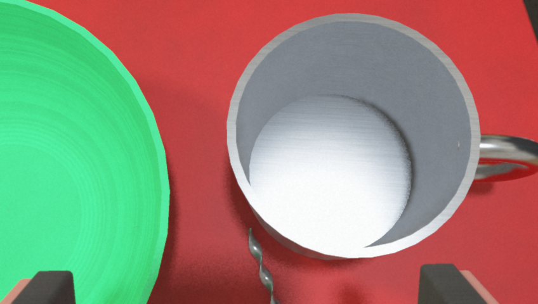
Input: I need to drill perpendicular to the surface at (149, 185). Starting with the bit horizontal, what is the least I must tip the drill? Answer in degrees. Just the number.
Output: 33
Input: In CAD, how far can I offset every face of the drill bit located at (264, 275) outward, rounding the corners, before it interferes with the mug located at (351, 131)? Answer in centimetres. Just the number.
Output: 0.4
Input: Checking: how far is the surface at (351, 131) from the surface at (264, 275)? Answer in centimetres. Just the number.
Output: 8.1
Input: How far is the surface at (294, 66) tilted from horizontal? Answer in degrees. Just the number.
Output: 90
